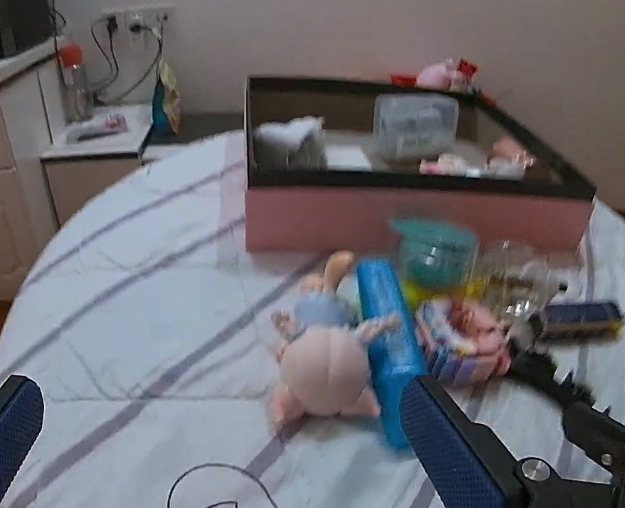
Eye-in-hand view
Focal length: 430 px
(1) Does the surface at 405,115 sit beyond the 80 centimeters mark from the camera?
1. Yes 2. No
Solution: 2
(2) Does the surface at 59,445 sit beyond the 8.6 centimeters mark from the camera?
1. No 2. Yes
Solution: 2
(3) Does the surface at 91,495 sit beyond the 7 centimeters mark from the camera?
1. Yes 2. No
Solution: 1
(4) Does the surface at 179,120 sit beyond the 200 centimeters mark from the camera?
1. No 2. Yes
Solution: 1
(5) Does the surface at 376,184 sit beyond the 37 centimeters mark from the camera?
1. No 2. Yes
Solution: 1
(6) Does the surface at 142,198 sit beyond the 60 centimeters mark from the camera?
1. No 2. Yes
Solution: 1
